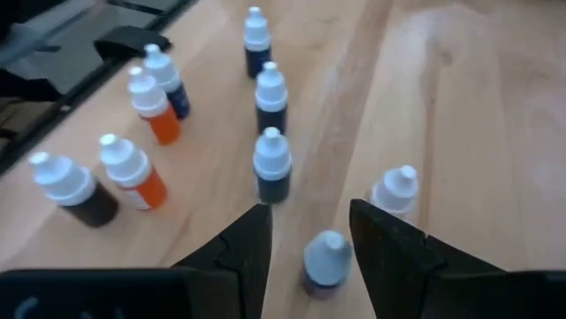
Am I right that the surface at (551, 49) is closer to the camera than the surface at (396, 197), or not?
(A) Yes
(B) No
(B)
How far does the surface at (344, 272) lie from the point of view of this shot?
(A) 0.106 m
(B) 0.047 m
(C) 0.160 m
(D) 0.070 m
(A)
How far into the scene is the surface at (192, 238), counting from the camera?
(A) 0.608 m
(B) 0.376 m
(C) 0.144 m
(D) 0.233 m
(C)
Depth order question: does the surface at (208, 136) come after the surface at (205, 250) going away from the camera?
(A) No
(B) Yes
(B)
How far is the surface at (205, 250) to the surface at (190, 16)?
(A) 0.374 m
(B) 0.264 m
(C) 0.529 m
(B)
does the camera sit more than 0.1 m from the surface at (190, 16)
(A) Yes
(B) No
(A)
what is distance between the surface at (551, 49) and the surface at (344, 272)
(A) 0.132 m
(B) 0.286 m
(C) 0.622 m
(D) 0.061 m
(B)
